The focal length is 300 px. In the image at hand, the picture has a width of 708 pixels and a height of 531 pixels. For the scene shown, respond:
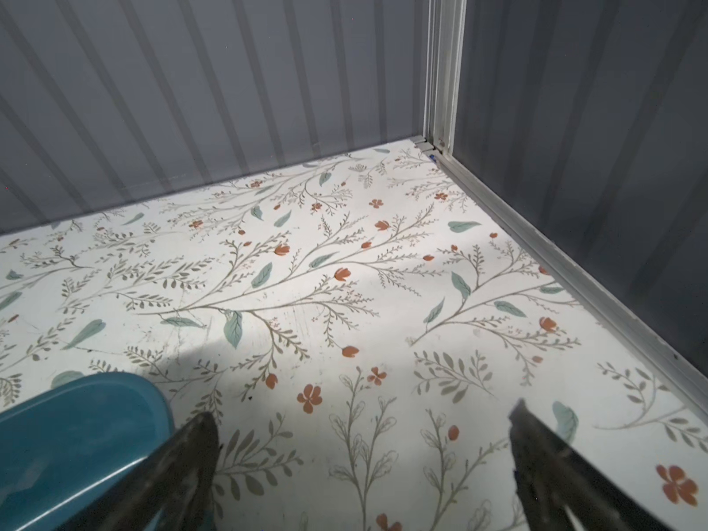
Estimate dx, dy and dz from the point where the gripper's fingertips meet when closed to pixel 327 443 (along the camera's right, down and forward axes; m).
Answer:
(-0.018, 0.049, 0.082)

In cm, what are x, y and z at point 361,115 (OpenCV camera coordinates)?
(1.2, -21.6, 45.3)

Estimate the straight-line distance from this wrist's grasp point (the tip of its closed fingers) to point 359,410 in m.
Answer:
0.10

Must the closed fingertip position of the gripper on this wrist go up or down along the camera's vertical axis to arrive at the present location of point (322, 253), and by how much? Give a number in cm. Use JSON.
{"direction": "up", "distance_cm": 6.0}

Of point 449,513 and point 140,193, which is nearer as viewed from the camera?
point 449,513

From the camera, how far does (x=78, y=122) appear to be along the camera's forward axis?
375 millimetres

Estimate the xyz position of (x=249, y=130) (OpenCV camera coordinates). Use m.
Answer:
(-0.149, -0.181, 0.428)

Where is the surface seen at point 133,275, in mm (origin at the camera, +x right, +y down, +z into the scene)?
(-220, 9, 307)

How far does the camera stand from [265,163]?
0.46 m

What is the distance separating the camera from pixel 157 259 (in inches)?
12.57

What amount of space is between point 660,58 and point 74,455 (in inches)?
16.38

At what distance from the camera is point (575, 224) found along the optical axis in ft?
0.94

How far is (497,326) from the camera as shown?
8.47 inches

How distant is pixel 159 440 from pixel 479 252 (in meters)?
0.25

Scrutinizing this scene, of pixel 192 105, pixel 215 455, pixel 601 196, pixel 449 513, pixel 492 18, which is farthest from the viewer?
pixel 192 105

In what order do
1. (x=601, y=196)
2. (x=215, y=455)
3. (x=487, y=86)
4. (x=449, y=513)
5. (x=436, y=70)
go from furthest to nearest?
1. (x=436, y=70)
2. (x=487, y=86)
3. (x=601, y=196)
4. (x=449, y=513)
5. (x=215, y=455)

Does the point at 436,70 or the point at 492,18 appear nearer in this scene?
the point at 492,18

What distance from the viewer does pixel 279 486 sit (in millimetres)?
165

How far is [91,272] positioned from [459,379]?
0.37 m

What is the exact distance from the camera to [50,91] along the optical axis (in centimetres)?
35.1

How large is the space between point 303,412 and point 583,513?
0.16m

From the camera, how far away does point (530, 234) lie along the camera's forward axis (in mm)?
336

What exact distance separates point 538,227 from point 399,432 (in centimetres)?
28.3

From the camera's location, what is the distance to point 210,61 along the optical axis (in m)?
0.37

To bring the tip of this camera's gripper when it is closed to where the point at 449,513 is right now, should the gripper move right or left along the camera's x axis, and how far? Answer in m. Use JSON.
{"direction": "right", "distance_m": 0.045}

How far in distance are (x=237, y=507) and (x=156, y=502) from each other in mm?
115

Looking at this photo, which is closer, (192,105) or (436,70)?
(192,105)
